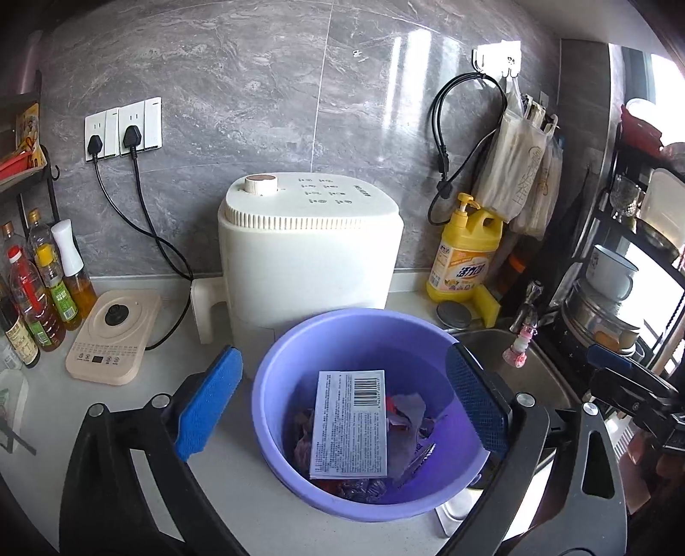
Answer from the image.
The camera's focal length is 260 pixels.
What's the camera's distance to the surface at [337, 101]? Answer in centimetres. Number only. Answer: 36.0
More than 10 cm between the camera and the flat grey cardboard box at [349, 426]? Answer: yep
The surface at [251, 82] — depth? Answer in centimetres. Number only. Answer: 31.0
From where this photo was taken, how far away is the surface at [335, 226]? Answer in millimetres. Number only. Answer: 228
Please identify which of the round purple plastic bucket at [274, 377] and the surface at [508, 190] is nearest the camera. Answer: round purple plastic bucket at [274, 377]
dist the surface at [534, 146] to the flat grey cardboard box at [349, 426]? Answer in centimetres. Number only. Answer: 56.4
